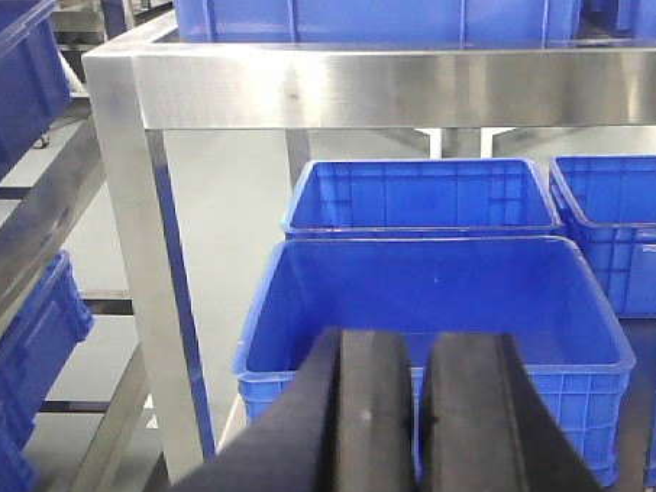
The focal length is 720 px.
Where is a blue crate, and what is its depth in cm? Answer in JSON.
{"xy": [493, 196], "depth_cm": 137.1}
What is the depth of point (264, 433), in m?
0.087
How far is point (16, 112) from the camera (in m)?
1.075
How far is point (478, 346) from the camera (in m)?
0.107
